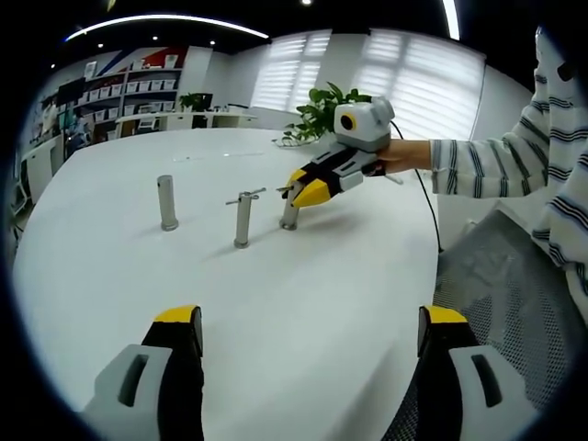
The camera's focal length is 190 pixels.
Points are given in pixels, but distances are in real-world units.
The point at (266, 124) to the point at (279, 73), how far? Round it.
114 cm
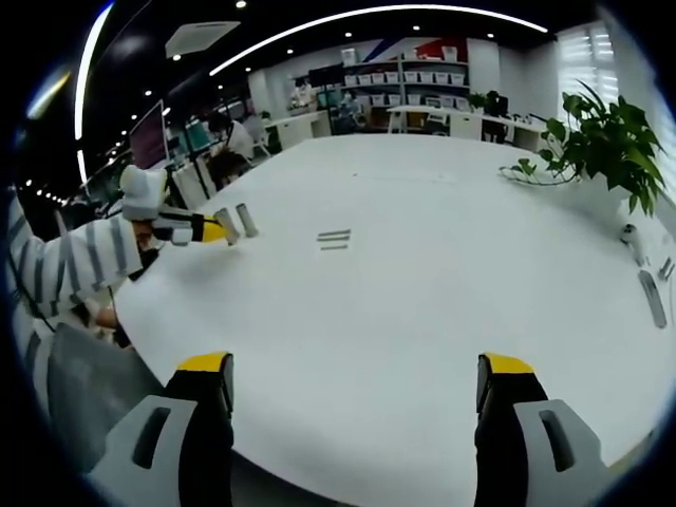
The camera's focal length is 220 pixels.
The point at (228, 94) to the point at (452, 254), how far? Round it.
647 cm
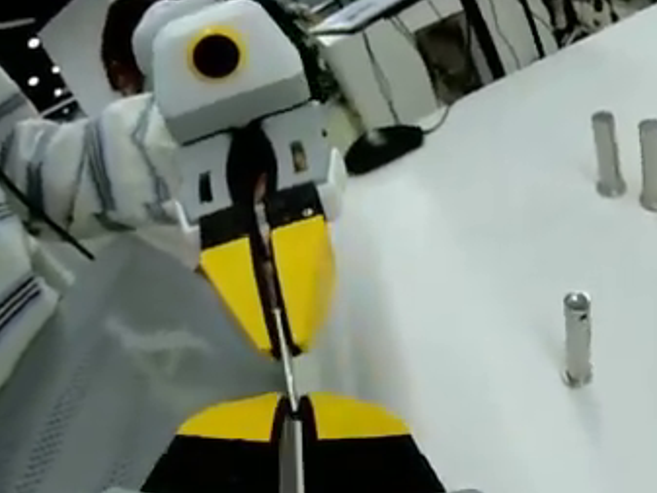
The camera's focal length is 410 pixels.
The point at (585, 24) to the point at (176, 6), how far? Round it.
263 cm
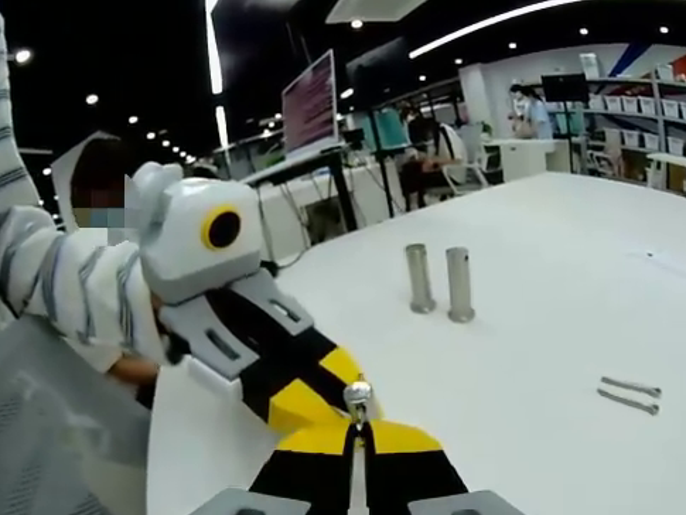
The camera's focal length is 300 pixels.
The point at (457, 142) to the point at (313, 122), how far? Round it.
181 cm
